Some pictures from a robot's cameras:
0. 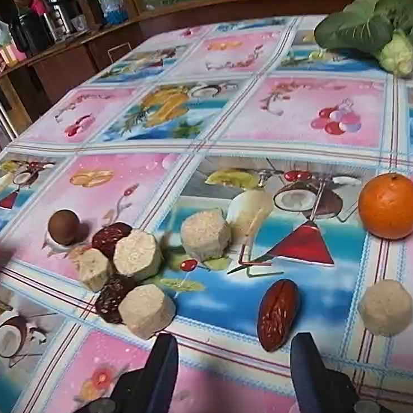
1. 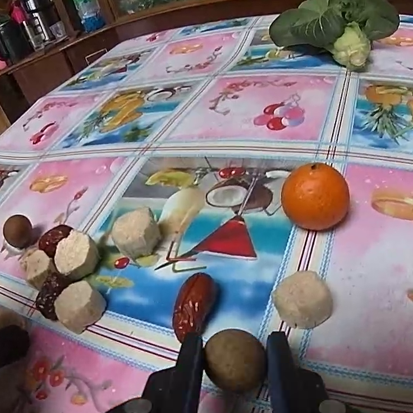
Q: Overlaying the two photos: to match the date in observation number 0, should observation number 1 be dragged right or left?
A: right
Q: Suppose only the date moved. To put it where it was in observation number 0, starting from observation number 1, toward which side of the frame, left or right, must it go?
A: right
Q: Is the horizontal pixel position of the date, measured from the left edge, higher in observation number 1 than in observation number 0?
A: no
